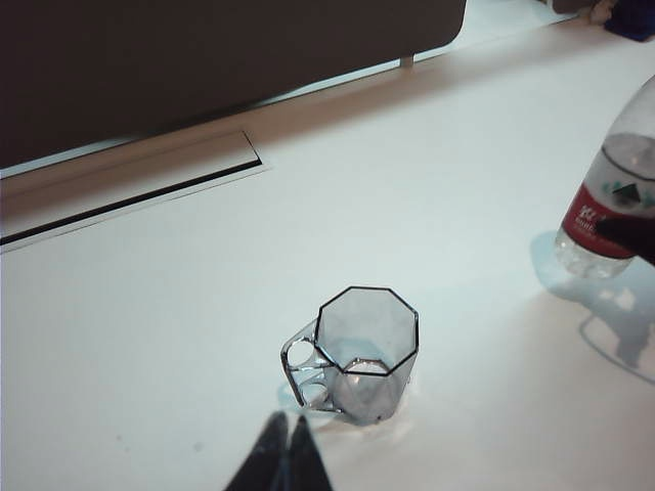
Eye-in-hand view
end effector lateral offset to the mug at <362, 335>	right 3.1cm
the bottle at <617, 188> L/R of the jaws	right
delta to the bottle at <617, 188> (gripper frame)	right 22.7cm, down 5.8cm, forward 27.9cm
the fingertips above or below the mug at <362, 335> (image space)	below
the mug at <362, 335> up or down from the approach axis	down
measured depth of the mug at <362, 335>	42.4cm
